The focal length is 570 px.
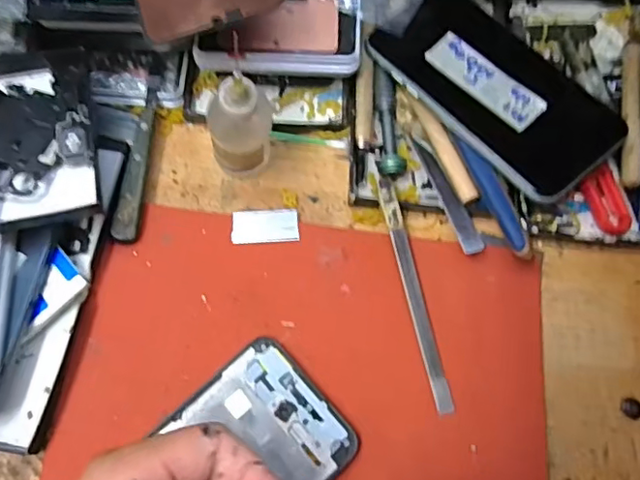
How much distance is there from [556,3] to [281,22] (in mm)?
200

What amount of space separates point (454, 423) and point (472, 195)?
0.126 metres

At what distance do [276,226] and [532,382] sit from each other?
0.163 metres

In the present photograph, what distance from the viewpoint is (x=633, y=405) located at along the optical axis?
0.333m

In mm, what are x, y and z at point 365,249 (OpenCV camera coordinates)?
(26, 5, 340)

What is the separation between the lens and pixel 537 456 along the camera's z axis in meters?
0.318

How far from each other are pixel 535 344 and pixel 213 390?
180mm

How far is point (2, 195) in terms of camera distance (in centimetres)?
29.3

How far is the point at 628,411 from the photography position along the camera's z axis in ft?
1.088

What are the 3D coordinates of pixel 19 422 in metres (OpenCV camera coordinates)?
(-0.160, 0.097, 0.297)

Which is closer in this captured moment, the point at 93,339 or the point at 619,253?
the point at 93,339

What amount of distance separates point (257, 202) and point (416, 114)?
0.378 ft

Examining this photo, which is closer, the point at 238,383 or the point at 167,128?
the point at 238,383

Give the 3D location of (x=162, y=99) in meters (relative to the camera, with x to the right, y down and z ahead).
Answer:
(-0.102, -0.091, 0.355)

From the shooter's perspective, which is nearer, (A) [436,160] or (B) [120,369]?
(B) [120,369]

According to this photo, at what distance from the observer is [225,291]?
1.077 feet

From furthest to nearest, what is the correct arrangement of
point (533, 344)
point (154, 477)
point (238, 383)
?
point (533, 344), point (238, 383), point (154, 477)

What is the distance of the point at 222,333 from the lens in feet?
1.054

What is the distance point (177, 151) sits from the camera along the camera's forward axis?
0.356 meters

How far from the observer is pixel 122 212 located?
0.325m

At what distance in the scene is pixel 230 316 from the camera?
1.065 feet

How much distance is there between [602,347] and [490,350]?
2.52 inches

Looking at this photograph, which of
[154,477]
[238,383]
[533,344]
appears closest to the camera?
[154,477]
